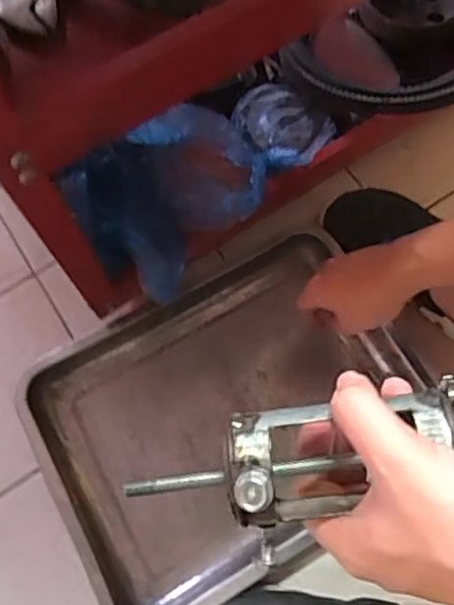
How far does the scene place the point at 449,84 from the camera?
66.0 centimetres

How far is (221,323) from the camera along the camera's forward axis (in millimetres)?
734

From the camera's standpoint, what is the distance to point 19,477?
2.248 ft

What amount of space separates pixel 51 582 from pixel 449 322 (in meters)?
0.490

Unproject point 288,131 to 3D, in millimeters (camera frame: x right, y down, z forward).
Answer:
(69, -194, 692)

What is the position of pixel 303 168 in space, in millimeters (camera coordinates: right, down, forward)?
(81, -146, 661)

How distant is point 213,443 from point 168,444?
0.160 ft

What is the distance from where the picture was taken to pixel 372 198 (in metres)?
0.740

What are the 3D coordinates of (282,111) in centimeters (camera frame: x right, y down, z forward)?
(6.4, -22.1, 70.3)

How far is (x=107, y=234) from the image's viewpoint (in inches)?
22.94

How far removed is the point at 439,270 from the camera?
0.445 meters

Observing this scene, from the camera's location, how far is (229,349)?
0.733 m

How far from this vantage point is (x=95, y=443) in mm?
699

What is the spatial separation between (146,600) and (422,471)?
18.70 inches

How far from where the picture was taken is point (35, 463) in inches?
27.09
